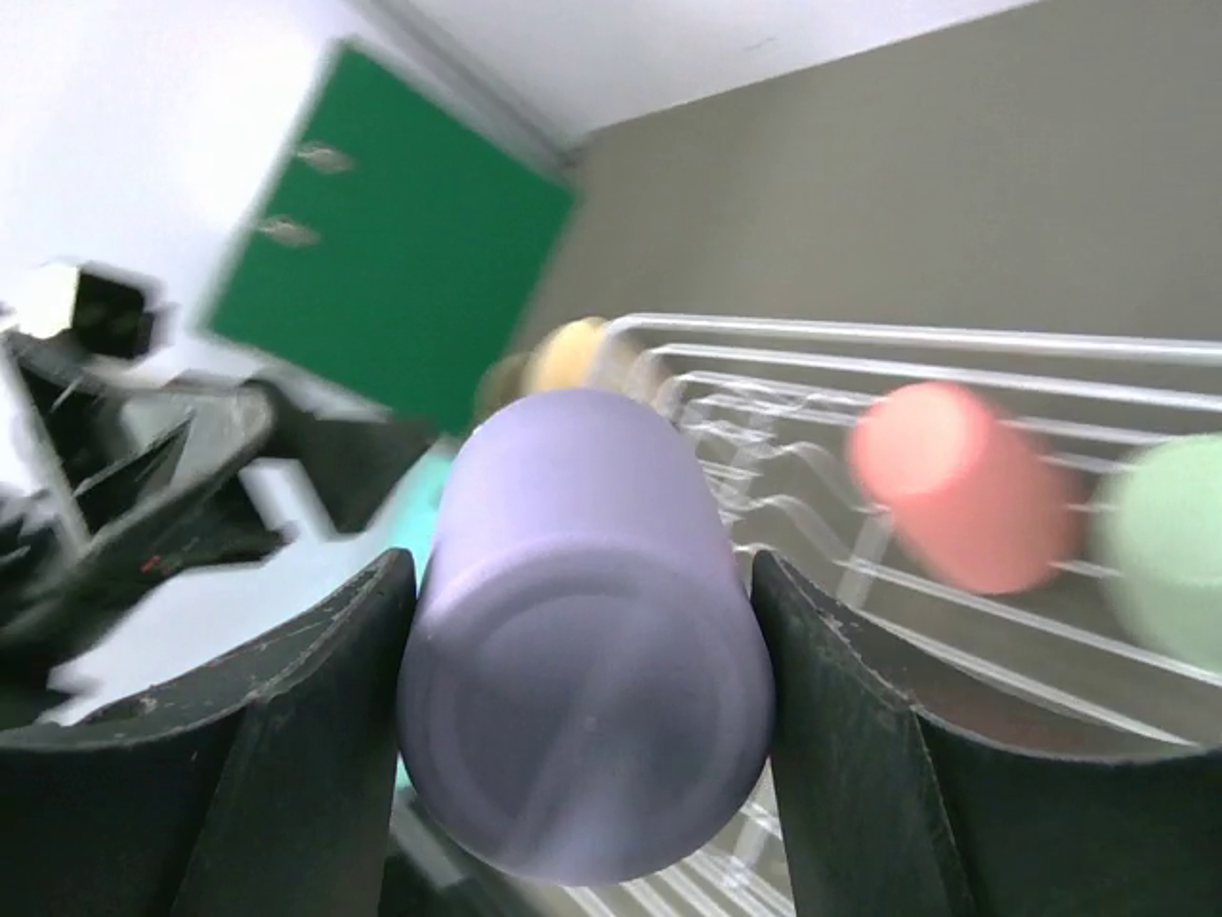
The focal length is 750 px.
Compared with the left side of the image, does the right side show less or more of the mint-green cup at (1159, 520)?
more
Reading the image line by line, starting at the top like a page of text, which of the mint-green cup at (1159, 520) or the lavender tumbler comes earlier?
the mint-green cup
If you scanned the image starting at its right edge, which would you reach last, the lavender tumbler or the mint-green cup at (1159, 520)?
the lavender tumbler
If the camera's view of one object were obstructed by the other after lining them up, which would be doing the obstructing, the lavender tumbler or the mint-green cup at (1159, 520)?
the lavender tumbler
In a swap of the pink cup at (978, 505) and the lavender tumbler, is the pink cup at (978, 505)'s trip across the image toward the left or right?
left
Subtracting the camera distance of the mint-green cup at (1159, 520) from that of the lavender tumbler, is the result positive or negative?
negative
